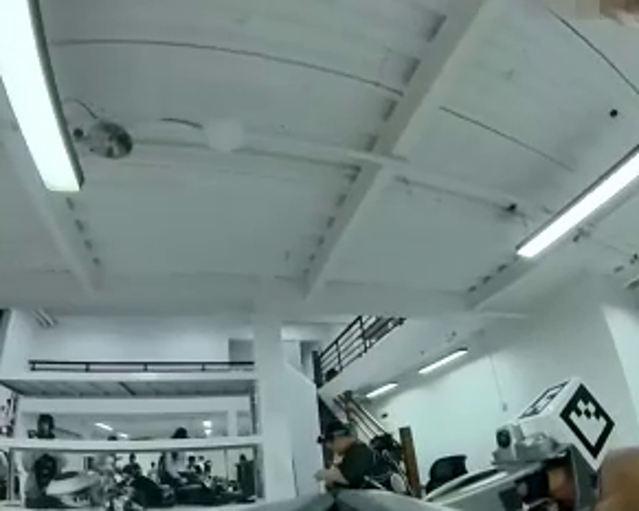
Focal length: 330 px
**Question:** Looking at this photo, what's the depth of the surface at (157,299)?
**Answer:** That's 300.0 centimetres.

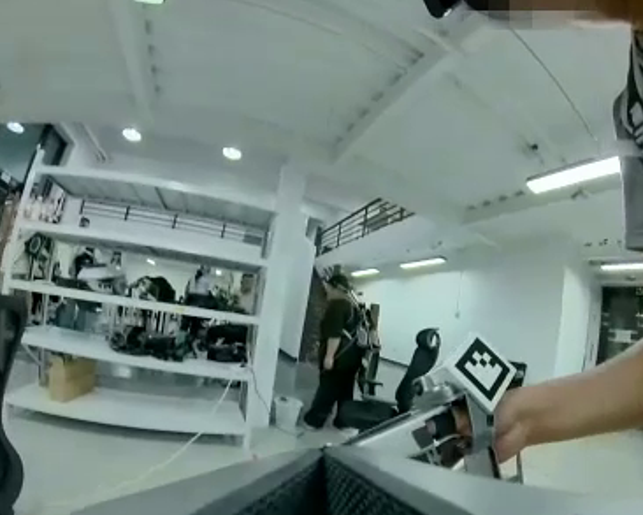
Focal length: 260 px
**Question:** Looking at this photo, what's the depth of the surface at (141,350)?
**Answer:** That's 174.6 centimetres.

